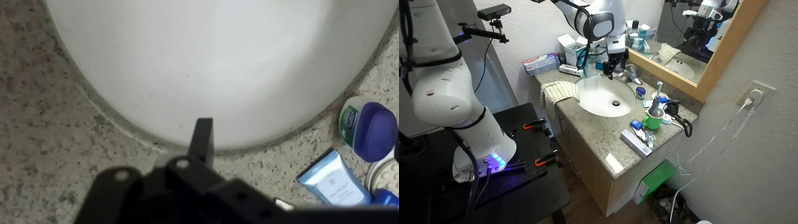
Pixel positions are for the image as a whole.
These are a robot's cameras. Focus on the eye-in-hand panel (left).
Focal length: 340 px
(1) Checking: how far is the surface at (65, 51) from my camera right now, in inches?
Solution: ~11.8 inches
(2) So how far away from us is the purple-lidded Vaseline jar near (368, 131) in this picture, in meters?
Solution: ~0.295 meters
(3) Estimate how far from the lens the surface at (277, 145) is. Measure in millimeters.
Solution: ~354 millimeters
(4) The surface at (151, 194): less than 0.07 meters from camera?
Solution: no
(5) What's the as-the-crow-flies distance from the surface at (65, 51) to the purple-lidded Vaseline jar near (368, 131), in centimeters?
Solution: ~27.4 centimeters
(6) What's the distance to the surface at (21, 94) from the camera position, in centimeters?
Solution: ~30.5 centimeters
